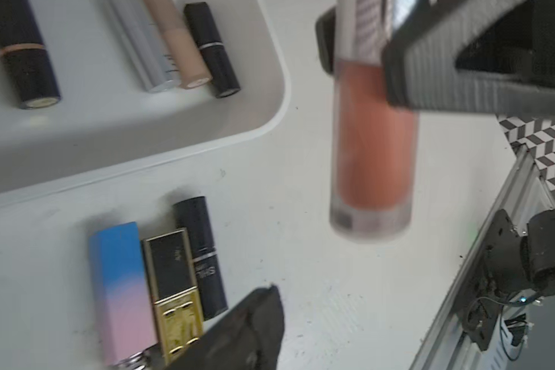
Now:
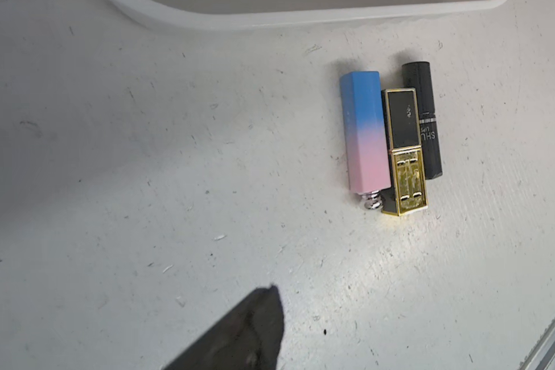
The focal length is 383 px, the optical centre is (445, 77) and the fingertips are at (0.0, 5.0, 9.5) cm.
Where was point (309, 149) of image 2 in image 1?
[42, 332]
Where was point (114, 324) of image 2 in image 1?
out of view
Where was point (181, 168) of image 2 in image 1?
out of view
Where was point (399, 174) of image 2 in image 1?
[167, 325]
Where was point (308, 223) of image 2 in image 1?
out of view
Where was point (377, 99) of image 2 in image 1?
[135, 252]
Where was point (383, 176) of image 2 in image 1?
[146, 333]
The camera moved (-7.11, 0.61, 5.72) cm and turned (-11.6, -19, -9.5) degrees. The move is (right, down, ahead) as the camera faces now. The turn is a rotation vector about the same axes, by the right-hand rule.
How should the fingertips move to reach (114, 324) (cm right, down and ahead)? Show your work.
Same point in image 1: out of view, so can't triangulate
Estimated depth: about 17.2 cm
Right of the camera: about -15.0 cm
Down from the camera: about 10.4 cm
From the fingertips = (right, down, depth) - fingertips = (-15.0, 10.4, 17.2) - (0.0, 5.0, 9.5) = (-15.0, 5.4, 7.7) cm
Is that point where the fingertips would close? no
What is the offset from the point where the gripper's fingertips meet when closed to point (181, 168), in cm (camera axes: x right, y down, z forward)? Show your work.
Same point in image 1: out of view, so can't triangulate
Estimated depth: about 19.6 cm
Right of the camera: about -13.6 cm
Down from the camera: about 4.3 cm
From the fingertips = (right, down, depth) - fingertips = (-13.6, 4.3, 19.6) - (0.0, 5.0, 9.5) = (-13.6, -0.7, 10.1) cm
Is that point where the fingertips would close? no
